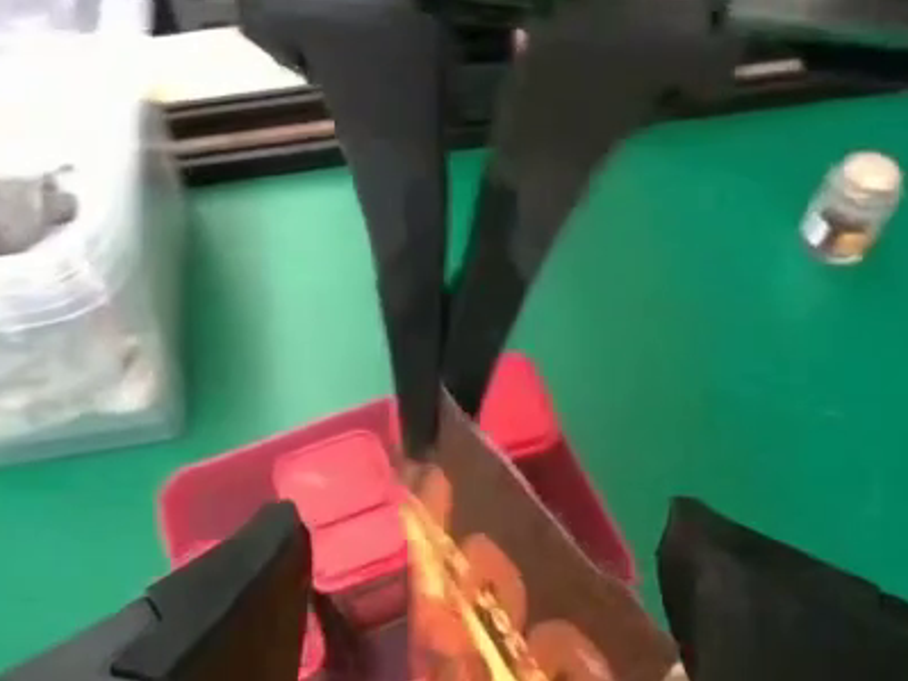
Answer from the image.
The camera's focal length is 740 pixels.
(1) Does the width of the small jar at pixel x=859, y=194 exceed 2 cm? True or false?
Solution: true
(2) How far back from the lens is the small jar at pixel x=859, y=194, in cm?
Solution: 42.8 cm
